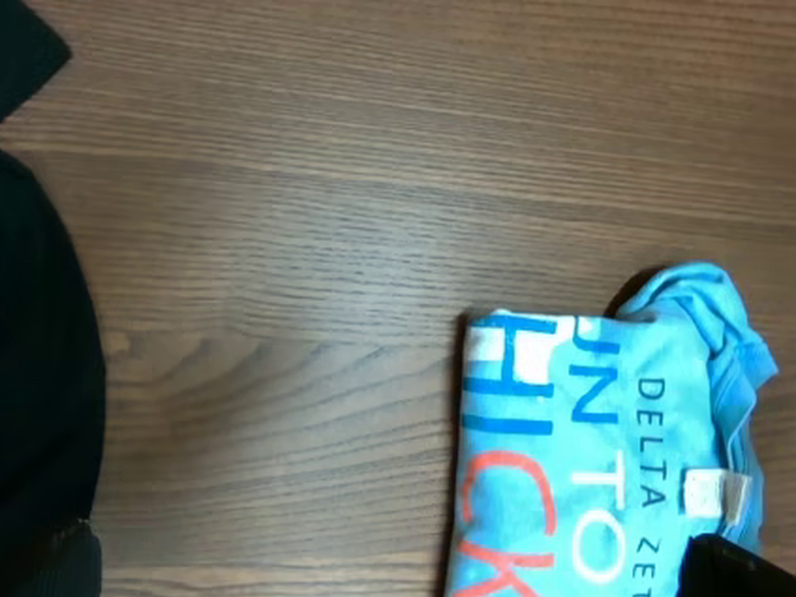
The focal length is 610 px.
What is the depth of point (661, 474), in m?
0.34
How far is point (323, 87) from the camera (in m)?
0.33
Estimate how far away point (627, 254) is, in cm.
37.8
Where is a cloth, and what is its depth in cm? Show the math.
Position in the image: (611, 468)
Edges: (459, 458), (761, 483)
Size in the image = √((761 − 459)² + (483 − 458)²) = 303 px
True size ≈ 17.6 cm
Distance from the camera = focal length × true size / size in the image = 610 × 17.6 / 303 = 35.4 cm
